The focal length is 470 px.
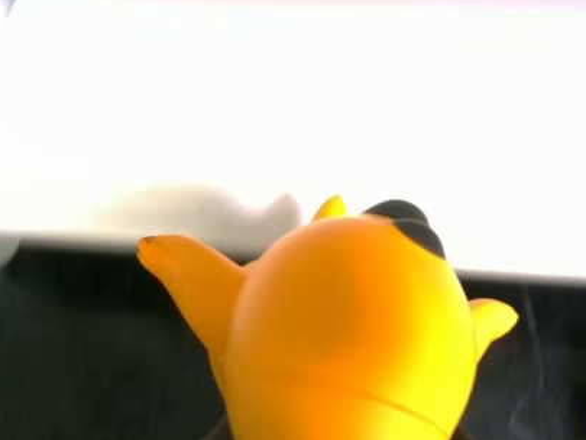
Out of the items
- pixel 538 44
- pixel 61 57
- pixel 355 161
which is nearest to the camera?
pixel 355 161

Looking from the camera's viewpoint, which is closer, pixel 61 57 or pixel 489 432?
pixel 489 432

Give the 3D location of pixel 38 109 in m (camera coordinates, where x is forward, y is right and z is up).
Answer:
(0.286, -0.152, 0.066)

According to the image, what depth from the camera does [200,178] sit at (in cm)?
25.4

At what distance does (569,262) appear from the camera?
214 mm

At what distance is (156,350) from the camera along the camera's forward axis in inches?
12.12

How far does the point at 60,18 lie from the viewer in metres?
0.318

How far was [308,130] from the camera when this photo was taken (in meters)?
0.260

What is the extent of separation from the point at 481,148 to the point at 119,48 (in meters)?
0.226

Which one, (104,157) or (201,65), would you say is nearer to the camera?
(104,157)

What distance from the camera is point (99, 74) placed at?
29.3cm

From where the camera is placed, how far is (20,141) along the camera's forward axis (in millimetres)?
277

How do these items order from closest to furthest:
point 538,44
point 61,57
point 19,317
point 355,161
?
1. point 355,161
2. point 538,44
3. point 61,57
4. point 19,317

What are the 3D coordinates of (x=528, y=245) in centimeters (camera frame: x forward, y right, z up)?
(22.0, 11.3, -1.2)

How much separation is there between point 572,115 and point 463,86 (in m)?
0.059

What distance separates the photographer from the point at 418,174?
24.2cm

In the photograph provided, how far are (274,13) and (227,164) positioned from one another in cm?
11.3

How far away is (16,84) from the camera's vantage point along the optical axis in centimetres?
29.6

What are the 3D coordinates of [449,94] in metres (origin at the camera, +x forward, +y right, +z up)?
(0.262, 0.088, 0.070)

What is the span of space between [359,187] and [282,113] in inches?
2.51

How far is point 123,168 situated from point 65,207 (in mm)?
37

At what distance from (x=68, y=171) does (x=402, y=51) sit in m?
0.204

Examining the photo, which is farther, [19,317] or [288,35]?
[19,317]
